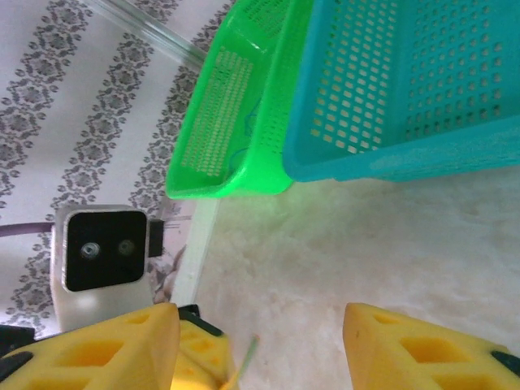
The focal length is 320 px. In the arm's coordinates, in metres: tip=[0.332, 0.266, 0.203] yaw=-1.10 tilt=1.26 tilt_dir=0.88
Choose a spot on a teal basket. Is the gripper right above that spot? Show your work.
Teal basket: pixel (407, 95)
Spot straight below the gripper: (511, 368)
Error right in the image ~ 0.010 m (measured parallel to the ground, though from here the point appears left of the landing spot)
Error up in the image ~ 0.236 m
Image right, in the arm's axes = (cos(yaw), sin(yaw)) = (cos(-1.10), sin(-1.10)) = (0.454, -0.891)
Image up, in the arm's axes = (-sin(yaw), cos(yaw)) = (0.891, 0.454)
Move = error right * image right + error up * image up = 0.010 * (0.454, -0.891) + 0.236 * (0.891, 0.454) = (0.215, 0.098) m
Goal = tip + move = (0.332, 0.266) + (0.215, 0.098) = (0.547, 0.364) m
Distance to move = sqrt(0.215**2 + 0.098**2) = 0.236 m
Lined up (within 0.02 m)? 0.236 >= 0.02, so no
